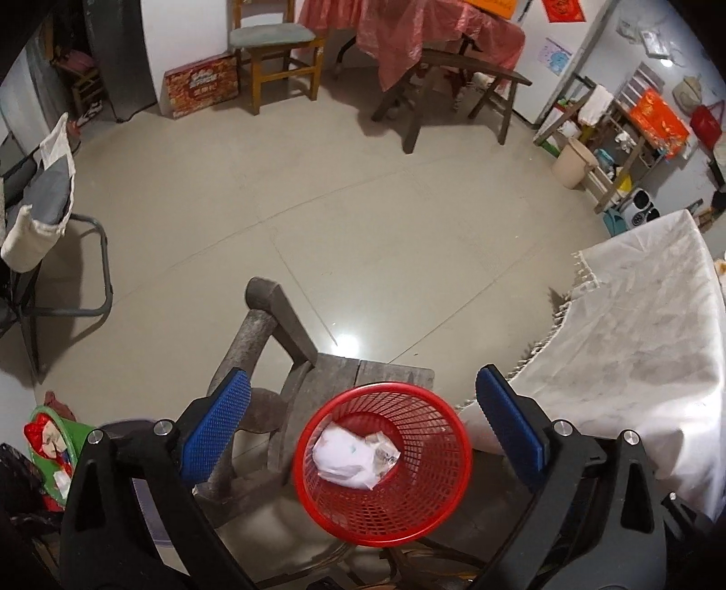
Prompt: In the actual world, the red printed box seen at (202,89) is how far from the spot at pixel (443,455)? Use metres. Tell me briefly. Don't guess: give "skip" if it isn't shown.
Response: That's roughly 1.707 m.

Prompt: From where this photo was taken, how far away is the beige bucket? Use metres. Tell me briefly. Don't guess: give "skip" if it isn't shown.
Response: Roughly 1.217 m from the viewpoint.

Prompt: How far away does the dark bench seen at (472,65) sit from the point where this was shot? Use metres. Tell me briefly. Don't guess: give "skip" if it isn't shown.
Response: Roughly 0.876 m.

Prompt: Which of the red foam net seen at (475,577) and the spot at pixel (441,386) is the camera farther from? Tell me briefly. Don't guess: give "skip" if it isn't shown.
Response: skip

Prompt: Length of the straight line joining the spot at pixel (275,351) and the low dark wooden chair seen at (325,382)? Use metres. Tell me briefly. Don't guess: give "skip" if it isn't shown.
Response: The distance is about 0.299 m.

